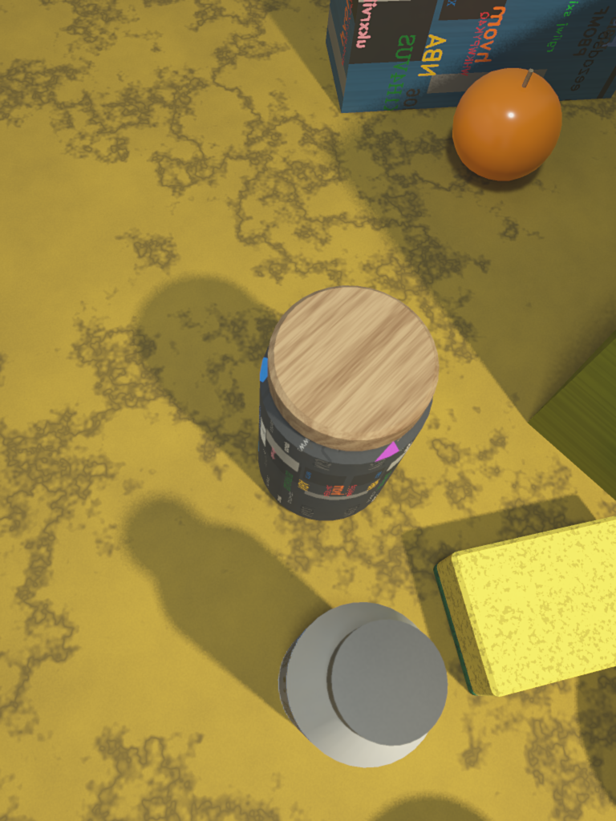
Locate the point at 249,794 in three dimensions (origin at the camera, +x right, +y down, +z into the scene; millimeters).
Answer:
(-24, 159, 278)

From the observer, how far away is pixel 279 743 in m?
0.286

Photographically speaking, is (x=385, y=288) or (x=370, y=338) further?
(x=385, y=288)

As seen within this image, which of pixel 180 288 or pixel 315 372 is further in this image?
pixel 180 288

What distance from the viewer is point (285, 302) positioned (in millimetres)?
367

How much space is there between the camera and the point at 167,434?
334mm

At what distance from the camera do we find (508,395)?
35.6cm

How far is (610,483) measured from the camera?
0.332 metres

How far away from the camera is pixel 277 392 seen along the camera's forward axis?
22.4 cm

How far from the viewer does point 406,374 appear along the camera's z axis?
0.749 feet

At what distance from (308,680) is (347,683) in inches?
1.17

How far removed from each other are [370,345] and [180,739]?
0.608 feet

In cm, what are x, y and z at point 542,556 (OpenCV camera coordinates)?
(10.1, 6.3, 29.0)

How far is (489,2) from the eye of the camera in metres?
0.364

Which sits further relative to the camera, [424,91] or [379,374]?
[424,91]

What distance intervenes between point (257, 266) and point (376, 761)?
26.0 cm

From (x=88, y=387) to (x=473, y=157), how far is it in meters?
0.248
